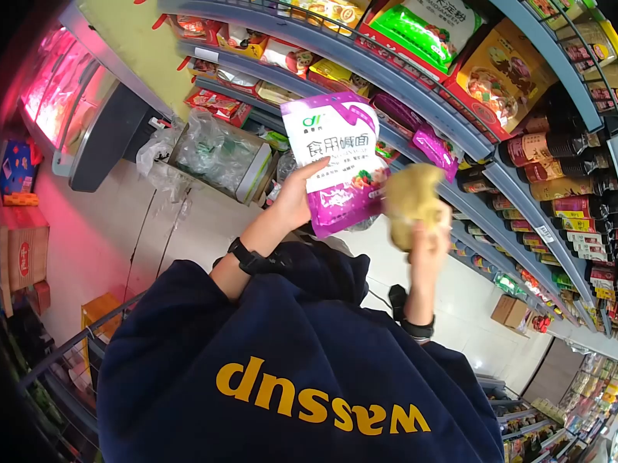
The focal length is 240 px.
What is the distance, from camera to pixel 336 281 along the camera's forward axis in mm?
436

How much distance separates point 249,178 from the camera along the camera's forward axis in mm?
822

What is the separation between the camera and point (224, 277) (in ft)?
1.071

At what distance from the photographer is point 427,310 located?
30.6cm

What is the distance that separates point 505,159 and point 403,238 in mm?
338

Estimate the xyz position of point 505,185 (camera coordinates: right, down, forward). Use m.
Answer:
(0.434, -0.110, 0.392)

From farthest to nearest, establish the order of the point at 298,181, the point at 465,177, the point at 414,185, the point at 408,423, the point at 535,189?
1. the point at 465,177
2. the point at 535,189
3. the point at 298,181
4. the point at 414,185
5. the point at 408,423

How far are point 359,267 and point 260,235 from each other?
304 mm

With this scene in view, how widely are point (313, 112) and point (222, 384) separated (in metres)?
0.352

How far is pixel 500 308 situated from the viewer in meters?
1.472

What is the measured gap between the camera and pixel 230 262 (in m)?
0.330

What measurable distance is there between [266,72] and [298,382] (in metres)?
0.669

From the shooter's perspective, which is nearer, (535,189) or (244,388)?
(244,388)

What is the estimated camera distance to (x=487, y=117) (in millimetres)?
296

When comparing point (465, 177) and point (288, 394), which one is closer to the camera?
point (288, 394)

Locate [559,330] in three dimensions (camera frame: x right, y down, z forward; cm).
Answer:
(269.9, 110.8, 131.0)

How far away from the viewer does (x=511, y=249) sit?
0.727m

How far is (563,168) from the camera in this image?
0.241 m

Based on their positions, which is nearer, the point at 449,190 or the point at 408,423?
the point at 408,423

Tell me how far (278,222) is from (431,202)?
0.206 metres

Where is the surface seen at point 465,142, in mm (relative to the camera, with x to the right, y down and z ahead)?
(303, -183, 374)

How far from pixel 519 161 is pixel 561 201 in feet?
0.624

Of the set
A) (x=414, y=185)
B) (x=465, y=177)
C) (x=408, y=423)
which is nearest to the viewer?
(x=408, y=423)
